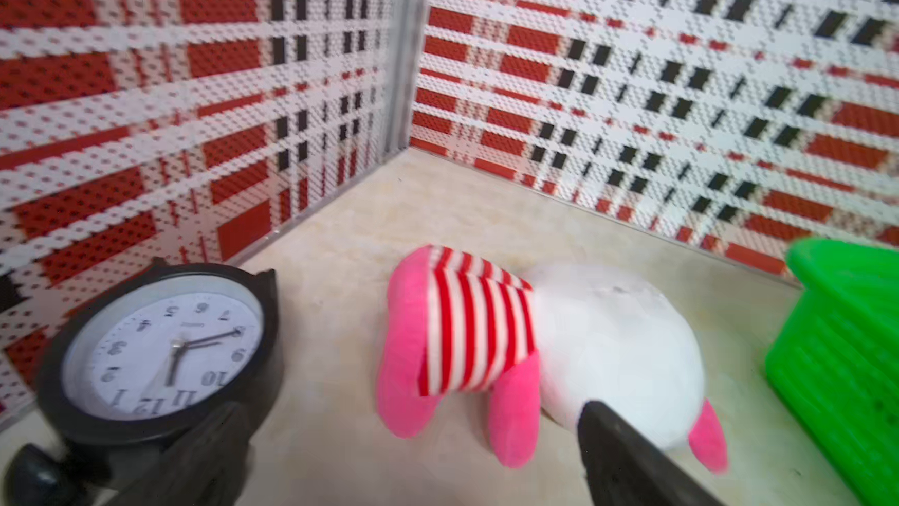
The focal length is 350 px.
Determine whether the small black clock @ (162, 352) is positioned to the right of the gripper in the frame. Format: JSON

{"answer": false}

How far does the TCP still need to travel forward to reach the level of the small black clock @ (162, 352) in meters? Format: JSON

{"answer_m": 0.073}

